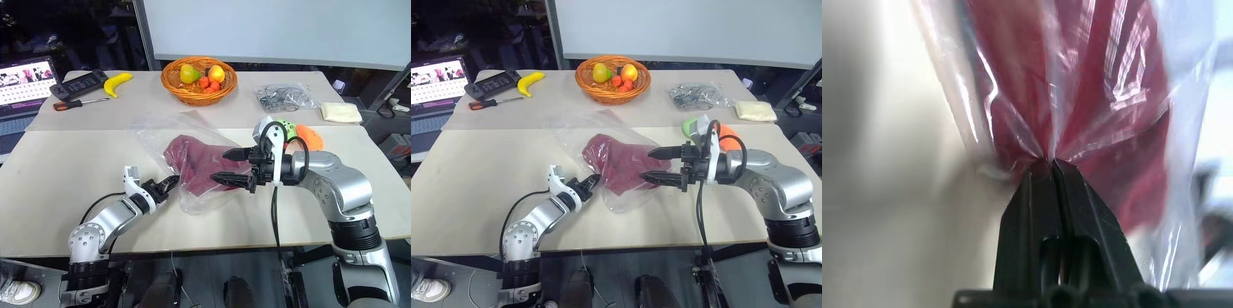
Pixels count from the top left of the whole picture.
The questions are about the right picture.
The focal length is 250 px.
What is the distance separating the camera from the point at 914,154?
0.265 feet

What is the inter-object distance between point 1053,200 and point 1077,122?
0.05m

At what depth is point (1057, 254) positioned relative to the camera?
6.4 centimetres

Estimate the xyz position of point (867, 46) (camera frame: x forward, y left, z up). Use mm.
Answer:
(76, 48, 32)

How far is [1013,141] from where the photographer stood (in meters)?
0.10

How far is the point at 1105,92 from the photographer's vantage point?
0.11 m

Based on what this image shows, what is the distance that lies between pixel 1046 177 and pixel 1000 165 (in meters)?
0.02

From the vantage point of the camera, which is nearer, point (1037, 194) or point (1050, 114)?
point (1037, 194)

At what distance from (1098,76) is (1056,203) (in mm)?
65

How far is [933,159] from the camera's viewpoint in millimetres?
83

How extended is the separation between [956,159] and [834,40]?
4.9 centimetres

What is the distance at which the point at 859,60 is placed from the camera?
0.08 meters

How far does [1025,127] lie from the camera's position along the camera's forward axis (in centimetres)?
9.7

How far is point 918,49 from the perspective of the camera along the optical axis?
3.06 inches

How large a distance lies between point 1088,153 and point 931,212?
0.223 ft

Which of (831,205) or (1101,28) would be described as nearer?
(831,205)

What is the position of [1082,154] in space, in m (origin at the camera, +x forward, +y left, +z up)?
(0.111, -0.024, 0.000)

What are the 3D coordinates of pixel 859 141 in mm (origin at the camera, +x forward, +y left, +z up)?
(78, 51, 4)

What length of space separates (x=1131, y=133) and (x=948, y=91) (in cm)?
8.4

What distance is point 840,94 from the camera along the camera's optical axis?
7.5 centimetres
